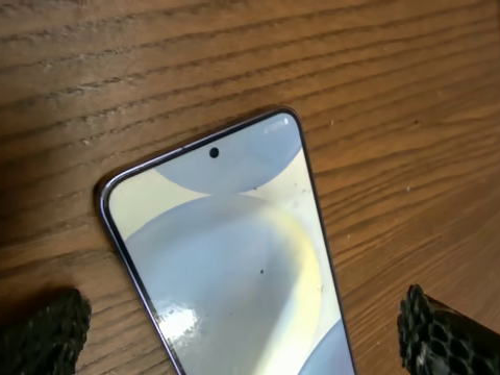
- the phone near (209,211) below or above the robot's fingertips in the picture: Above
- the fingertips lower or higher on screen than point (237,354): Higher
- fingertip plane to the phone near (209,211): 0.03m
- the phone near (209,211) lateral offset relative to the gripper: 0.01m left
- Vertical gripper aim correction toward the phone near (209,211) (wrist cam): Up
